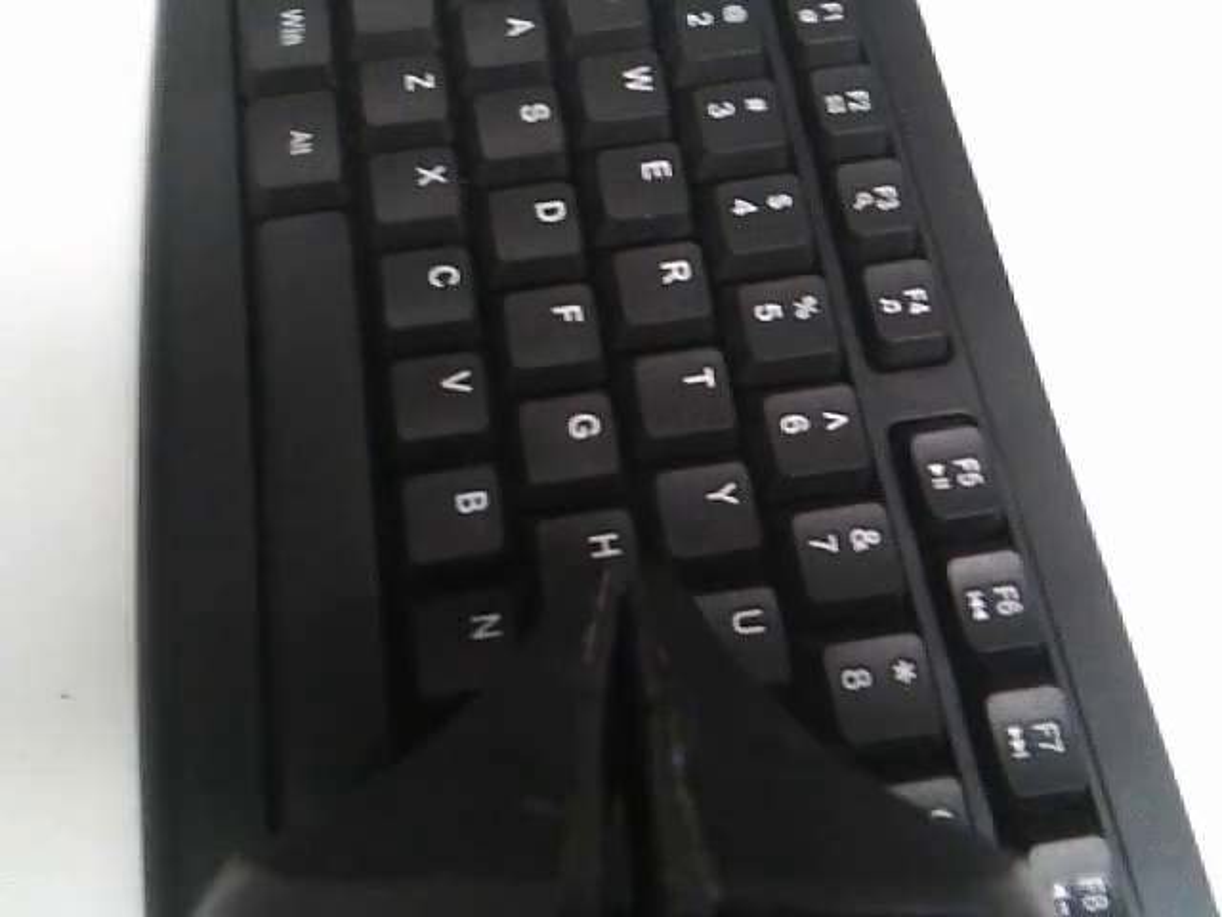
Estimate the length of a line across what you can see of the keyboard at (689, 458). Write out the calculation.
Actual size ≈ 14.4 cm
Edges: (144, 458), (1064, 458)
Size in the image = 1064 − 144 = 920 px
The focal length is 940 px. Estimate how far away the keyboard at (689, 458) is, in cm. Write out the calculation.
Depth = focal length × actual size / size in the image = 940 × 14.4 / 920 = 14.7 cm
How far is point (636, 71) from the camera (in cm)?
16.6
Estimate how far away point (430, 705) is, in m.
0.133
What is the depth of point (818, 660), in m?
0.135
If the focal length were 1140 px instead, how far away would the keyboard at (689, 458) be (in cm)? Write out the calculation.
Depth = focal length × actual size / size in the image = 1140 × 14.4 / 920 = 17.8 cm
